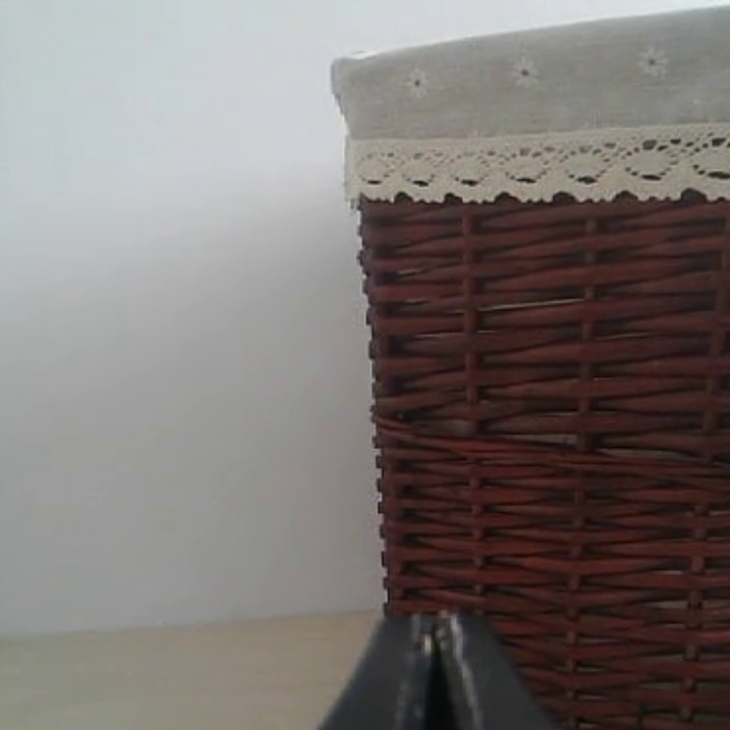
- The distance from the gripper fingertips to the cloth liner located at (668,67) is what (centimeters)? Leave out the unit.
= 26.5
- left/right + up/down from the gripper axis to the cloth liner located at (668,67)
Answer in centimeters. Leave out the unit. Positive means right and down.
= (7.8, -7.0)
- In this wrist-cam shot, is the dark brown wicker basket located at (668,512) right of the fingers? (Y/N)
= Y
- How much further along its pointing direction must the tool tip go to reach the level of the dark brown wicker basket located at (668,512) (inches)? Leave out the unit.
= 9.1
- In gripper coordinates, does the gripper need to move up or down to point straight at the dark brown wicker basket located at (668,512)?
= down
